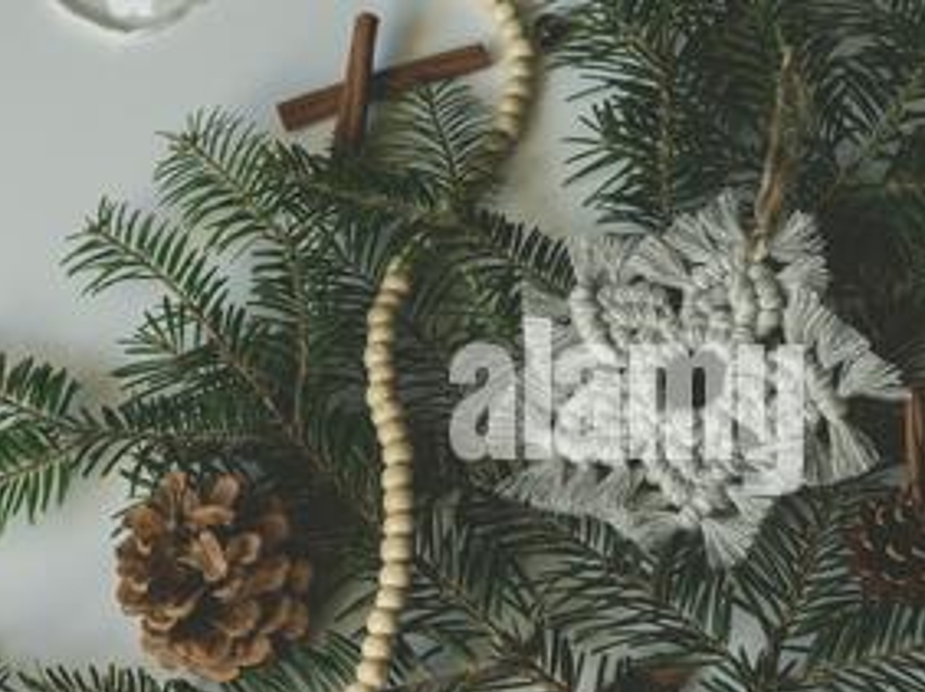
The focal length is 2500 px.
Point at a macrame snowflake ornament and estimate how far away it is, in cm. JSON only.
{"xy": [729, 368], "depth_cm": 85.8}
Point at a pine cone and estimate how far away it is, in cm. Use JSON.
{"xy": [211, 578], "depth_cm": 85.0}
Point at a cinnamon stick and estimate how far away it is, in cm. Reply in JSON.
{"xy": [385, 83], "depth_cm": 93.1}
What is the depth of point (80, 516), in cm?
90.1
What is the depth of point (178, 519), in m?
0.86
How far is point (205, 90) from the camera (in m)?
0.94
